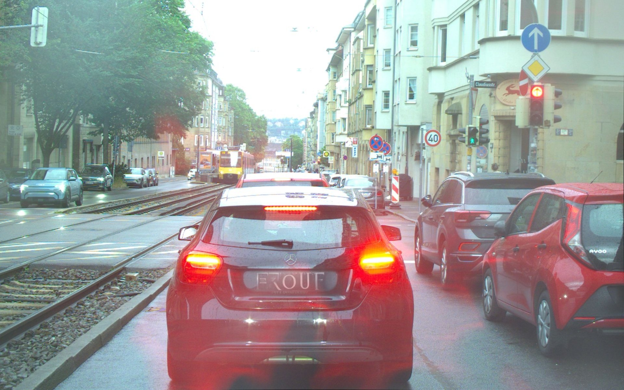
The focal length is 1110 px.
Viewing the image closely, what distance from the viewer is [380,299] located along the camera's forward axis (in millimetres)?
7640

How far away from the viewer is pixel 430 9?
56655 millimetres

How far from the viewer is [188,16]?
78346 millimetres

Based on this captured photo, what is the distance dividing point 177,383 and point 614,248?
3714mm

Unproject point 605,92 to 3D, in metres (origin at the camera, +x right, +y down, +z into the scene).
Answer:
(9.08, -3.00, 34.20)

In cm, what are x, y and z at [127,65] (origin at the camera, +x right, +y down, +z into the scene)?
(-945, -647, 5766)

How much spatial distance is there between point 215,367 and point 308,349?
0.64 meters

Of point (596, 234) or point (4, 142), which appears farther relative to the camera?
point (4, 142)

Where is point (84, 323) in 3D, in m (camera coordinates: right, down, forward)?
(-2.26, 1.32, 11.19)

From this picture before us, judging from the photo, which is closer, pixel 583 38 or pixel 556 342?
pixel 556 342

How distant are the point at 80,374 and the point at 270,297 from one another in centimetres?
180

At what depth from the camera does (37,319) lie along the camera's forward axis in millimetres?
12288

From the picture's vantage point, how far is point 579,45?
33682 millimetres

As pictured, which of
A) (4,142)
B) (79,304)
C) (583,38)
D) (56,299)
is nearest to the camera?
(79,304)

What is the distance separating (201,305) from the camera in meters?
7.59

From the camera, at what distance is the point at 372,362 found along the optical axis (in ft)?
24.6

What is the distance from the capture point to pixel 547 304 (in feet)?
31.7

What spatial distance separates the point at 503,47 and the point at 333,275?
28.2 meters

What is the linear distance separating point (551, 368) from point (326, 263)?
2.51 metres

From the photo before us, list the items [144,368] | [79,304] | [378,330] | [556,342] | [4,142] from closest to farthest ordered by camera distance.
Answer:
[378,330] < [144,368] < [556,342] < [79,304] < [4,142]

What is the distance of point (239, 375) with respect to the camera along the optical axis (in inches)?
300

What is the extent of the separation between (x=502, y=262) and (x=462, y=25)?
36.2m

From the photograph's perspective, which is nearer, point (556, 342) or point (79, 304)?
point (556, 342)
